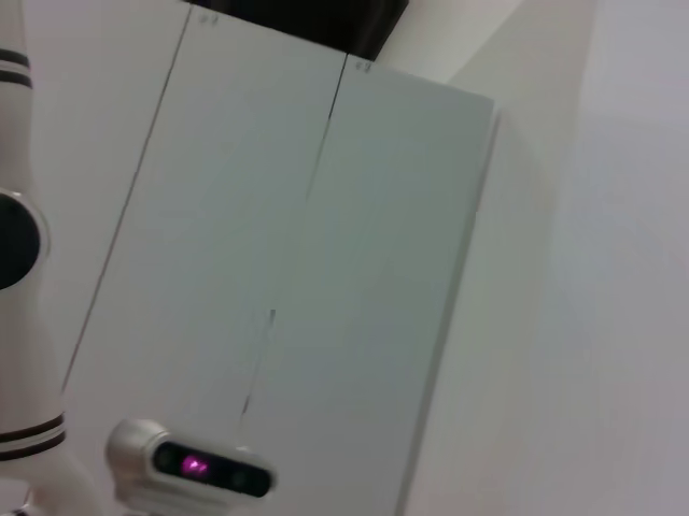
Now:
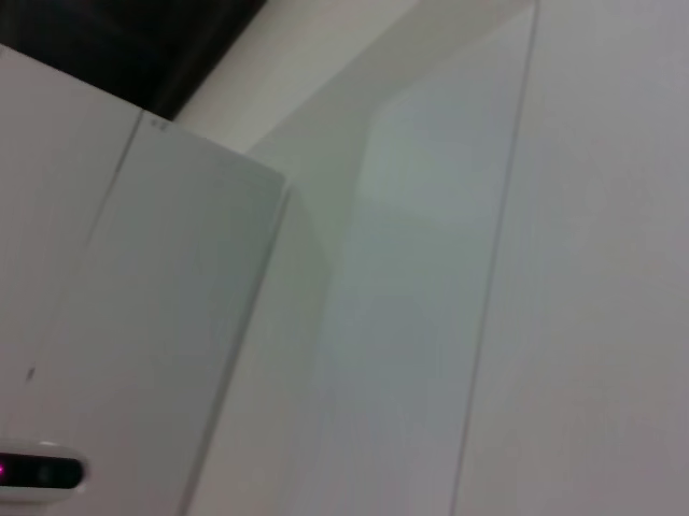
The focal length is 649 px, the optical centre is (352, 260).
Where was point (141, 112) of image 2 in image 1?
[345, 57]
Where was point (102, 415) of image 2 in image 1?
[337, 350]
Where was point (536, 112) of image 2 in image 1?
out of view
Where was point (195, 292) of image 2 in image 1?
[410, 231]
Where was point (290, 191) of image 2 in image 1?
[499, 118]
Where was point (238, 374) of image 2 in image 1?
[459, 310]
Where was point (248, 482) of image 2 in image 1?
[478, 415]
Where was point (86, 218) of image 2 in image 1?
[306, 168]
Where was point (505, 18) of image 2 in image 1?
out of view
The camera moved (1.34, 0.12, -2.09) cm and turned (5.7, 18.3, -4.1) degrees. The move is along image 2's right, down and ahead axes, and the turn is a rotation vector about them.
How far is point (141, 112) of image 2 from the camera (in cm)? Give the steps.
Match in image 1: (345, 57)
Lens distortion: small
With the camera's turn undone = (345, 57) rotated by (-5.7, -18.3, 4.1) degrees = (146, 110)
Disparity in x = 146 - 141 = 5 px, too small to triangulate
Depth by eye ≈ 142.0 cm
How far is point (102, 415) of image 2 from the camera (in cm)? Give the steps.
Match in image 1: (337, 350)
Lens distortion: small
With the camera's turn undone = (337, 350) rotated by (-5.7, -18.3, 4.1) degrees = (108, 416)
Disparity in x = 108 - 102 = 6 px, too small to triangulate
Depth by eye ≈ 128.1 cm
